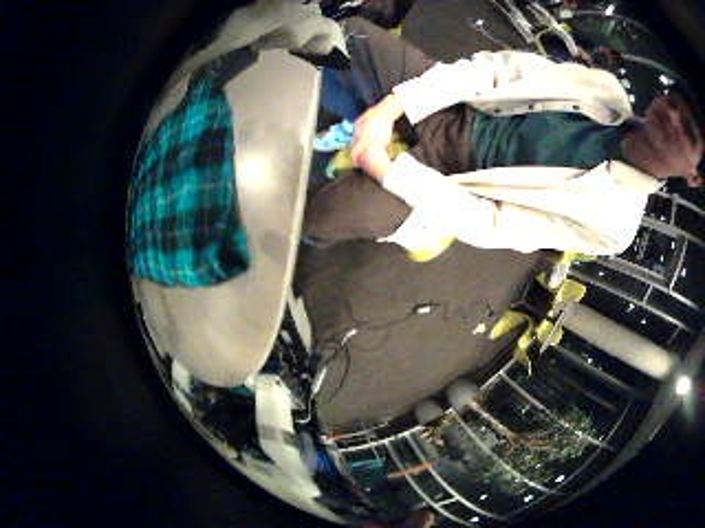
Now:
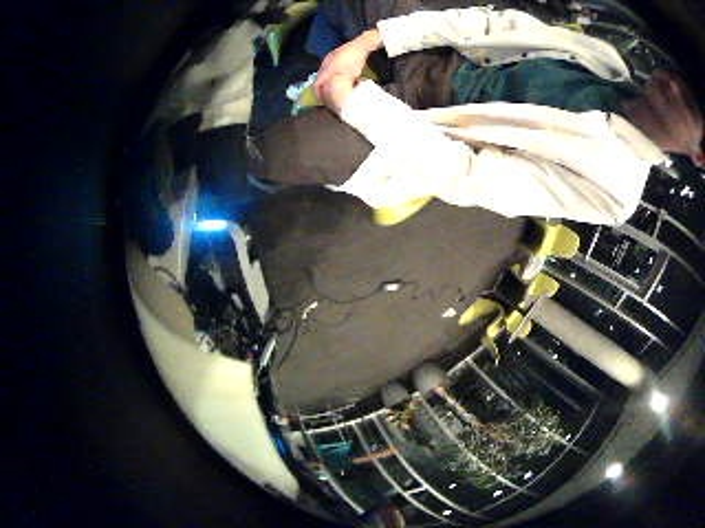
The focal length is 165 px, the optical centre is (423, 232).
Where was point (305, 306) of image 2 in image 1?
[344, 335]
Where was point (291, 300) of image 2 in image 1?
[332, 330]
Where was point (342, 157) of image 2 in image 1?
[386, 217]
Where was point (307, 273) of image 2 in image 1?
[345, 304]
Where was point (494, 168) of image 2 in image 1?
[514, 220]
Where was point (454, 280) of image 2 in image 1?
[483, 296]
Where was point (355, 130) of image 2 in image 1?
[396, 195]
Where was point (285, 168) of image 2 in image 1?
[336, 229]
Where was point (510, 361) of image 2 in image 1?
[543, 371]
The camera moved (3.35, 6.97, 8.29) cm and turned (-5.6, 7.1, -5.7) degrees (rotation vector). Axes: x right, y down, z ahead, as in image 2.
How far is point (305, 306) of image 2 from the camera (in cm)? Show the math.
Match in image 1: (344, 335)
Lens distortion: too large to triangulate
Depth by eye ≈ 91.7 cm
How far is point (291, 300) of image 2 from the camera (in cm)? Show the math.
Match in image 1: (332, 330)
Lens distortion: too large to triangulate
Depth by eye ≈ 85.1 cm
